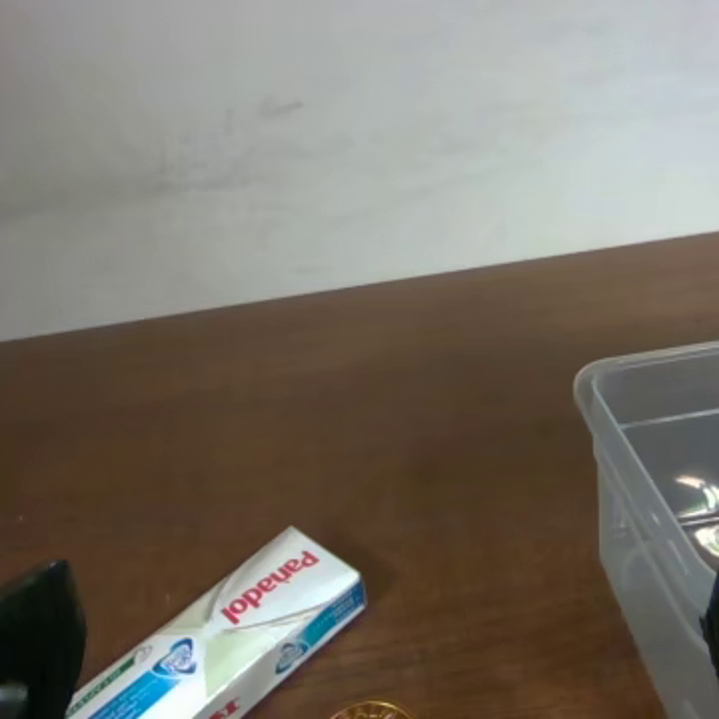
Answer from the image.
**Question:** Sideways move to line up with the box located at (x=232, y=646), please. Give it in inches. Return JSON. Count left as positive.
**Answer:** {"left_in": 2.6}

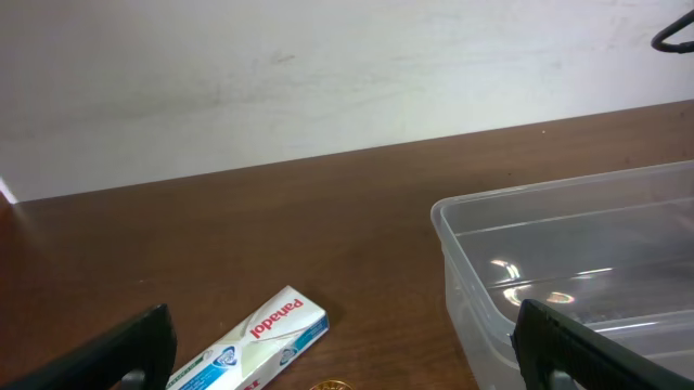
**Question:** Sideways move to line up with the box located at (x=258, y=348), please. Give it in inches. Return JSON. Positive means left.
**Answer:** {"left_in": 2.6}

